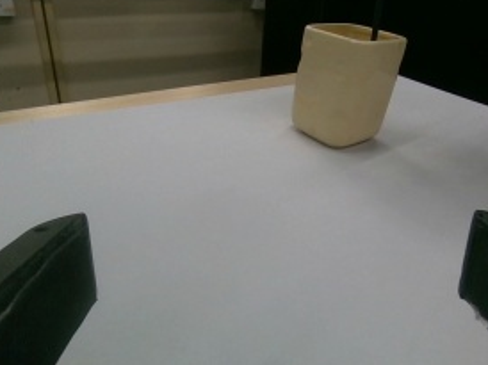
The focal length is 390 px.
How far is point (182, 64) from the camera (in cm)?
168.4
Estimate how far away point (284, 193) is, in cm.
32.8
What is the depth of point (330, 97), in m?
0.382
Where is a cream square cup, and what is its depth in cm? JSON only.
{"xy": [349, 63], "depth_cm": 35.8}
